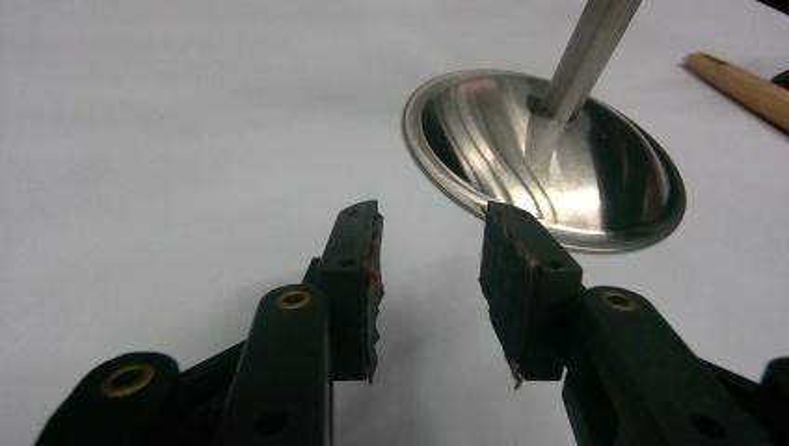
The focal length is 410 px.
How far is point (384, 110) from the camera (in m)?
0.214
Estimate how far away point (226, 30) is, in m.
0.249
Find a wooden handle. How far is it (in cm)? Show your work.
Location: (752, 90)
Edges: (734, 99), (750, 73)
Size in pixels = sqrt((750 - 734)**2 + (99 - 73)**2) = 31 px
Actual size ~ 2.1 cm
Distance from the camera = focal length * actual size / size in pixels = 410 * 2.1 / 31 = 27.8 cm
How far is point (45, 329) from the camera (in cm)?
11.3
